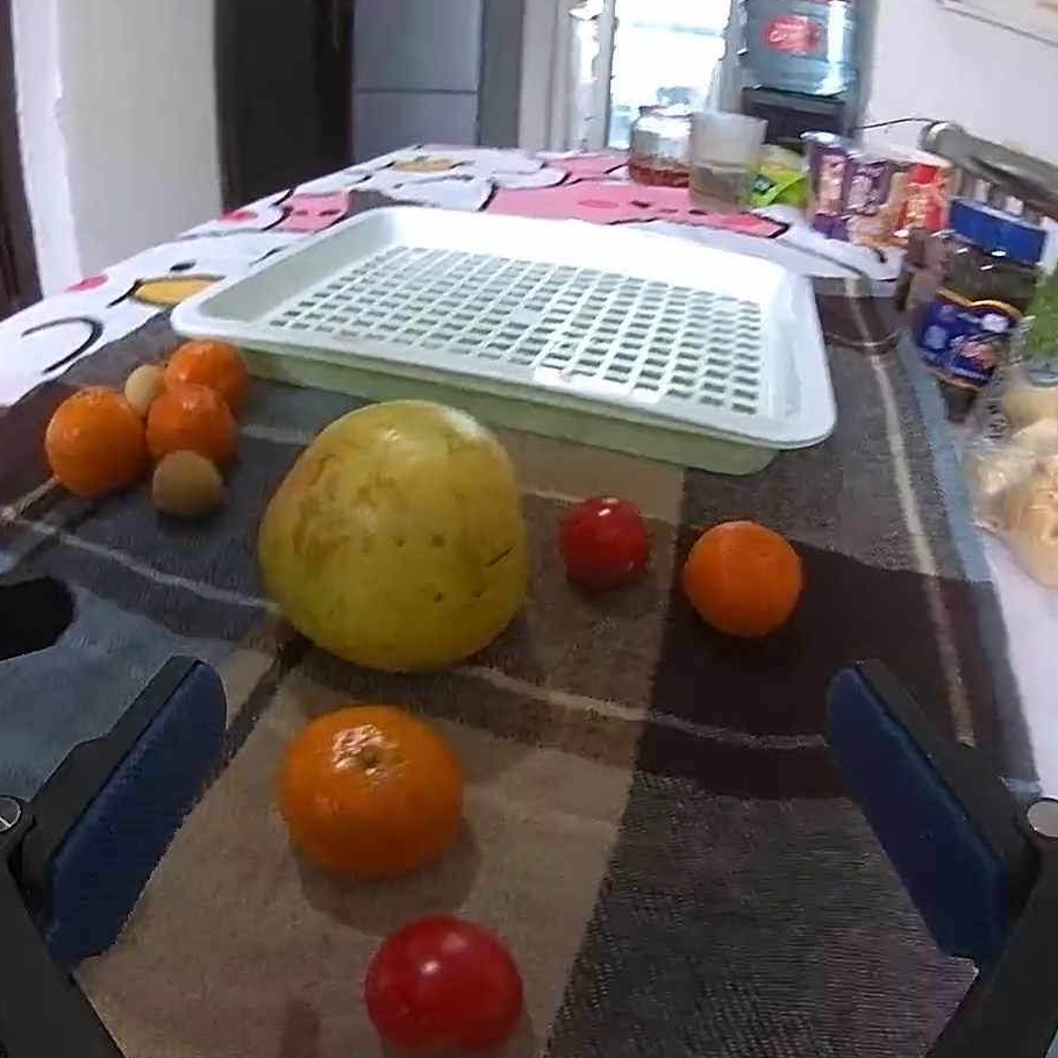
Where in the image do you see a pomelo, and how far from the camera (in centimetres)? (400,536), 16.4 cm
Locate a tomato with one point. (603,538)
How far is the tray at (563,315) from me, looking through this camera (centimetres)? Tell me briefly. 40.7 cm from the camera.
